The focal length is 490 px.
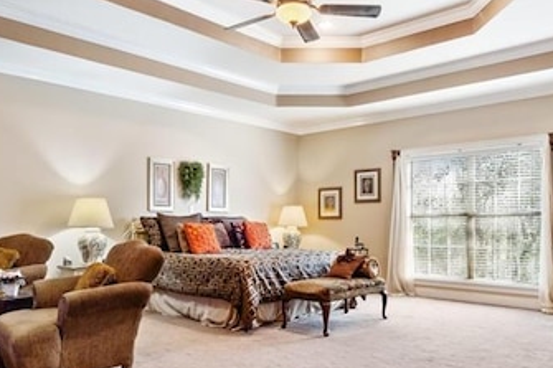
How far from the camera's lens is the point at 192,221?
20.7ft

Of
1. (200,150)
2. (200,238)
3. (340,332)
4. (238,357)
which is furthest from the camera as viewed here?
(200,150)

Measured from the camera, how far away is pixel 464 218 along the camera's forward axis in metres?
6.99

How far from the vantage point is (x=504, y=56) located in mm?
5948

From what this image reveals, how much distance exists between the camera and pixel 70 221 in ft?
18.0

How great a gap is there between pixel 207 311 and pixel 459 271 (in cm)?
378

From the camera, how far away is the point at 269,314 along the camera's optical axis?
203 inches

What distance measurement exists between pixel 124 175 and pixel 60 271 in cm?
145

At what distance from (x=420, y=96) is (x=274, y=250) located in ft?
9.36

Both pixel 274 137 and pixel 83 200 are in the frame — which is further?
pixel 274 137

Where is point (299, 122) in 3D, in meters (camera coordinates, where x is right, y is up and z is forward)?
(0.39, 1.01, 8.48)

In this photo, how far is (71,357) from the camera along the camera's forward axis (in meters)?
3.11

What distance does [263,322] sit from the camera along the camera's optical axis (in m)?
5.10

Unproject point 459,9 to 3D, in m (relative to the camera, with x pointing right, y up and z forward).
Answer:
(1.86, 1.77, 5.21)

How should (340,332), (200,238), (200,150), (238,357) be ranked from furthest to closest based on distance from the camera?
(200,150) > (200,238) > (340,332) > (238,357)

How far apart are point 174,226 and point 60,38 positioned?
242 centimetres

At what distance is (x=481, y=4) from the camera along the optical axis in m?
5.03

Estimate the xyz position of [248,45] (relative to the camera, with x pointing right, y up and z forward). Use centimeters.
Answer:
(-32, 155, 571)

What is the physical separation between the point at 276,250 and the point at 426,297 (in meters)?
2.45

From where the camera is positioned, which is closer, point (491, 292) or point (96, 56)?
point (96, 56)

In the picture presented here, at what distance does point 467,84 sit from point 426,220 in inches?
81.6

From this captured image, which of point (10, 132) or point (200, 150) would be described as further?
point (200, 150)

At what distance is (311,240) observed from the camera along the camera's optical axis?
8582 mm
